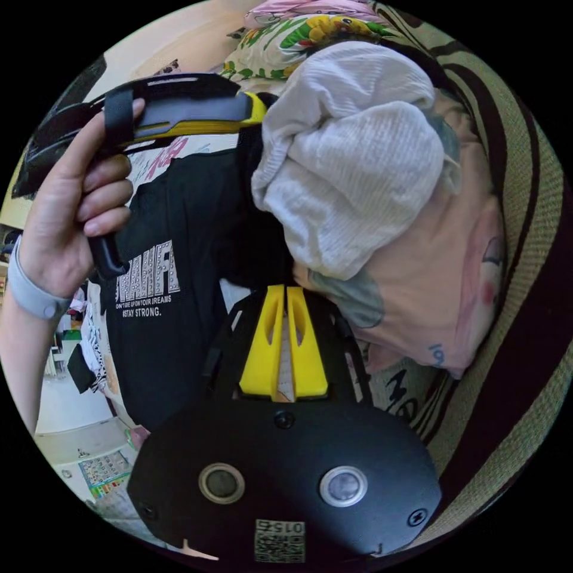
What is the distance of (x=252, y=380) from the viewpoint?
2.42 inches

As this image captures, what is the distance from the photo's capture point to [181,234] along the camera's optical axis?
0.237m

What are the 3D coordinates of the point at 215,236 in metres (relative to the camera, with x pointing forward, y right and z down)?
(0.217, -0.102, -0.078)

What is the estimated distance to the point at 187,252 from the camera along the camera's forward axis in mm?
231

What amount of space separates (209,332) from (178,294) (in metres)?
0.085

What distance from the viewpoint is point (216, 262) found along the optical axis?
0.703ft

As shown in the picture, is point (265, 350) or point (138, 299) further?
point (138, 299)

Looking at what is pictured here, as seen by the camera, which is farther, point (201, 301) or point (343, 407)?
point (201, 301)

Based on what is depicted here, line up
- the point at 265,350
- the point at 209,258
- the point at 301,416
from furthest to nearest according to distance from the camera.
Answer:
the point at 209,258 → the point at 265,350 → the point at 301,416

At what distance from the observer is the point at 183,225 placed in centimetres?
23.8

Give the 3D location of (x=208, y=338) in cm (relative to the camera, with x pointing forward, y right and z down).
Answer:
(21.4, -11.2, 6.5)

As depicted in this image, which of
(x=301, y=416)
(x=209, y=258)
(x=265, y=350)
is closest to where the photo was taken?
(x=301, y=416)

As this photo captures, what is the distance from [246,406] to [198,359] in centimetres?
21.7

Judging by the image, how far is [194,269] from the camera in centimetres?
22.5

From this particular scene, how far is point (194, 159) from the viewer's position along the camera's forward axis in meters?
0.249

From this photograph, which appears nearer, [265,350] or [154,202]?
[265,350]

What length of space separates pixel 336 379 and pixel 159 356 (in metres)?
0.319

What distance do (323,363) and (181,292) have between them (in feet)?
0.817

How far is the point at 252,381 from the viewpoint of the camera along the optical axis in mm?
61

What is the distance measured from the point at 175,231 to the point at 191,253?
69mm

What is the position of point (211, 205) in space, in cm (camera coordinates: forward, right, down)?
(22.4, -11.8, -13.3)

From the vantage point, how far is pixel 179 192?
0.813ft

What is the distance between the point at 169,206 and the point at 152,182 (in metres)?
0.170
